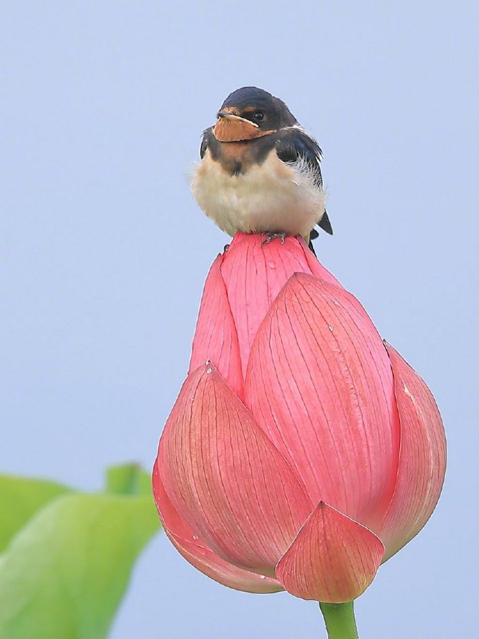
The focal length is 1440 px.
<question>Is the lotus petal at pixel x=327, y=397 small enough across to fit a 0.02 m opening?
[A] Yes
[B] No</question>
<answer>B</answer>
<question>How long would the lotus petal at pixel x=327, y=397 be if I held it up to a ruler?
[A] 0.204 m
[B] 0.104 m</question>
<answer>B</answer>
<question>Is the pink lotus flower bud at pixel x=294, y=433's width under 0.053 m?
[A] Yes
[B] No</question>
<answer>B</answer>
